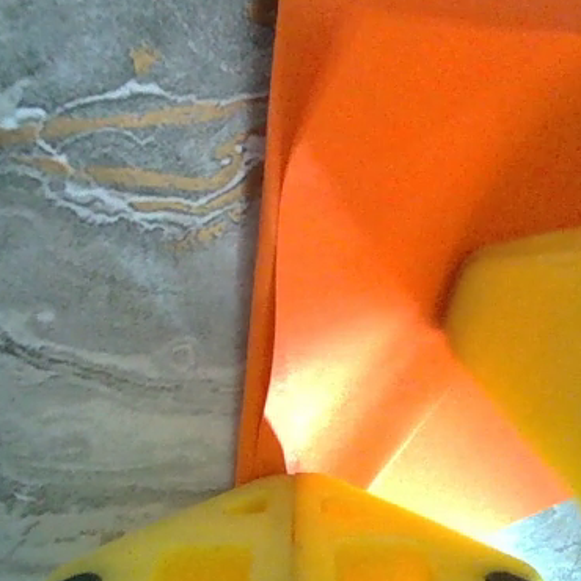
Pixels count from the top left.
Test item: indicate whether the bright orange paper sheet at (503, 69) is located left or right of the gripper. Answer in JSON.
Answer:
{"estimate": "right"}
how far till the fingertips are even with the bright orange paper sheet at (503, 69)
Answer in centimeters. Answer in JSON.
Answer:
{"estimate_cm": 2.0}
